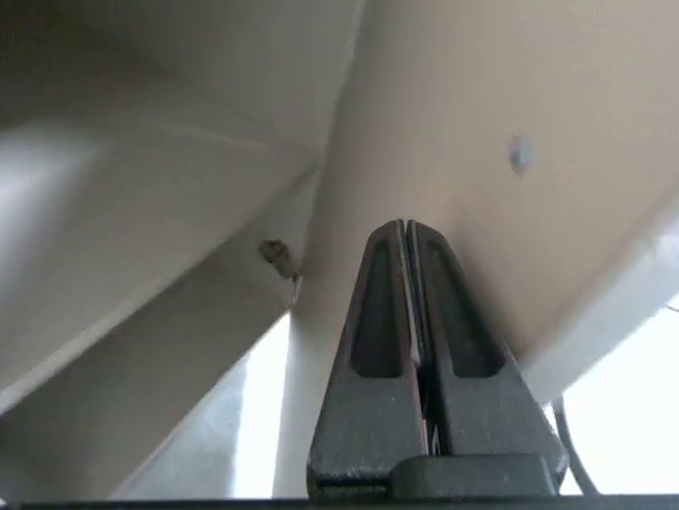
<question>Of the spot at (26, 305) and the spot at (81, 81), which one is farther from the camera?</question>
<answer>spot at (81, 81)</answer>
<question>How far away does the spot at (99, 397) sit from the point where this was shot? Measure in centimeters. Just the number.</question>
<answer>52.5</answer>
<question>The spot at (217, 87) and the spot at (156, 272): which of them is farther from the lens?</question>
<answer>spot at (217, 87)</answer>
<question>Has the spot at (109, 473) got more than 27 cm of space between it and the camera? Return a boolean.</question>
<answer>true</answer>
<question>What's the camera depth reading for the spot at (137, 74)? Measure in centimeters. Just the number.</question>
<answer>50.8</answer>
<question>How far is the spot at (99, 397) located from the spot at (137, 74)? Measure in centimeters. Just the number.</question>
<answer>35.4</answer>
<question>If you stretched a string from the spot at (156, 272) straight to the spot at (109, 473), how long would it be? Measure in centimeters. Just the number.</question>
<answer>28.5</answer>
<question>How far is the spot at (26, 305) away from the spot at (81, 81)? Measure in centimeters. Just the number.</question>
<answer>28.0</answer>
